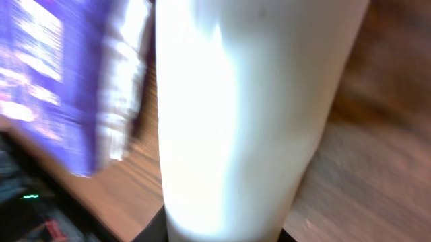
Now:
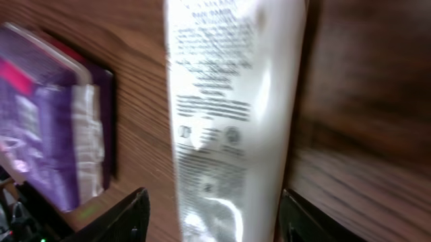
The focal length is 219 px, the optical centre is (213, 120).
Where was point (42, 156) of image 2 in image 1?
[55, 100]
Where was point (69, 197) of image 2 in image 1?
[86, 159]
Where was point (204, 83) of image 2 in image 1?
out of view
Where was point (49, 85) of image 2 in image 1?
out of view
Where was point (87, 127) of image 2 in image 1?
[124, 62]
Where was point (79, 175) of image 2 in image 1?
[103, 130]
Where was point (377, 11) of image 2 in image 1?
out of view
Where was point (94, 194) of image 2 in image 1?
[117, 157]
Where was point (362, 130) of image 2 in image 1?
out of view
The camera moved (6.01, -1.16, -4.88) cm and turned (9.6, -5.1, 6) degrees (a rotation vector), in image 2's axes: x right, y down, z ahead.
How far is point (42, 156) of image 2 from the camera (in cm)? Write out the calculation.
Same point in image 1: (55, 100)
Lens distortion: small
With the camera's turn undone = (55, 100) rotated by (-9.6, 5.1, -6) degrees = (83, 152)
Shift in x = 83 - 42 = 41 px
Pixels from centre = 83 - 213 = -130 px
Depth = (focal length × move right - pixels from centre × move ahead) / shift = (219 × 6.01 - (-130) × (-4.88)) / 41 = (1316.19 - 634.4) / 41 = 681.79 / 41 = 16.6 cm
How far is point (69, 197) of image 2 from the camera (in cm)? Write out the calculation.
Same point in image 1: (86, 159)
Lens distortion: small
With the camera's turn undone = (86, 159) rotated by (-9.6, 5.1, -6) degrees = (112, 208)
Shift in x = 112 - 69 = 43 px
Pixels from centre = 112 - 213 = -101 px
Depth = (focal length × move right - pixels from centre × move ahead) / shift = (219 × 6.01 - (-101) × (-4.88)) / 43 = (1316.19 - 492.88) / 43 = 823.31 / 43 = 19.1 cm
